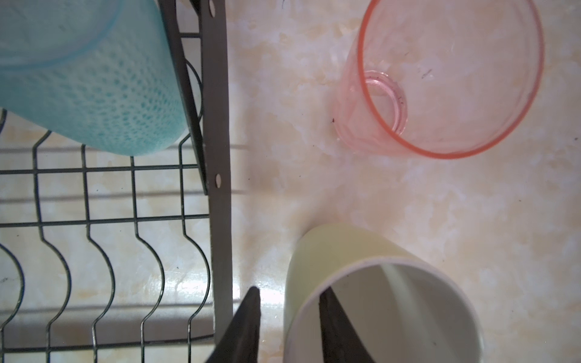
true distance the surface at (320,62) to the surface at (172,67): 124mm
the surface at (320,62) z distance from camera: 175mm
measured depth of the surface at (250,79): 173mm
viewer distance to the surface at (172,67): 93mm
